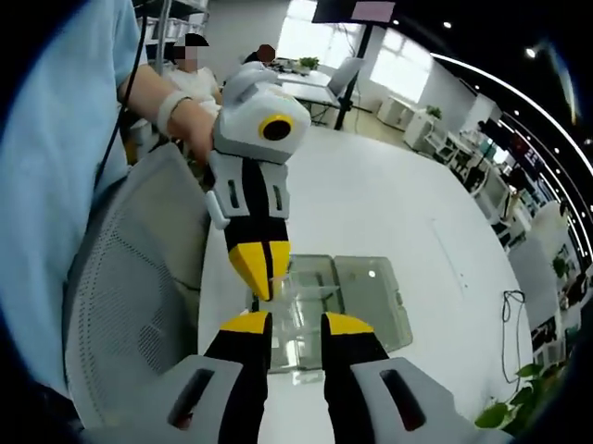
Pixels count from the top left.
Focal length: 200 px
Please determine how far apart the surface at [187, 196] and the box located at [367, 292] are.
33.3 centimeters.

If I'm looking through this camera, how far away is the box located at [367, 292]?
27.9 centimeters.

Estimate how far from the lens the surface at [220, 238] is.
31.9 centimeters.

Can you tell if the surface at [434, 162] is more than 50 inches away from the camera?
No.

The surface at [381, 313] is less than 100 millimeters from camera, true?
No.

